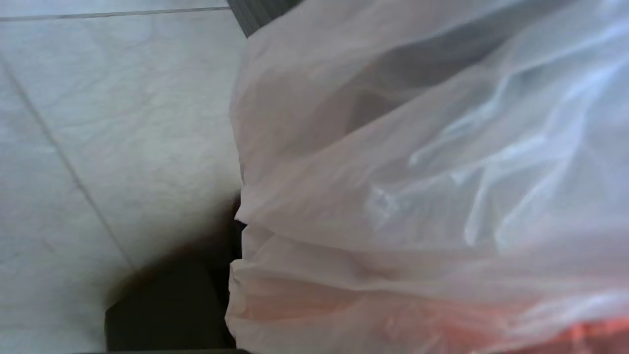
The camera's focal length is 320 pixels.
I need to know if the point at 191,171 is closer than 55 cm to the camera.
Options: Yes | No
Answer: Yes
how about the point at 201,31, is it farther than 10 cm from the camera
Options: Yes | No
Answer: Yes
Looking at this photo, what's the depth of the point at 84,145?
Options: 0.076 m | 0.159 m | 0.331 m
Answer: 0.331 m
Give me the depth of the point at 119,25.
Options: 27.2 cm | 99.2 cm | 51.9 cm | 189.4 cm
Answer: 27.2 cm
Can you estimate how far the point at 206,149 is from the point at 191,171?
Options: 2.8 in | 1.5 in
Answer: 1.5 in
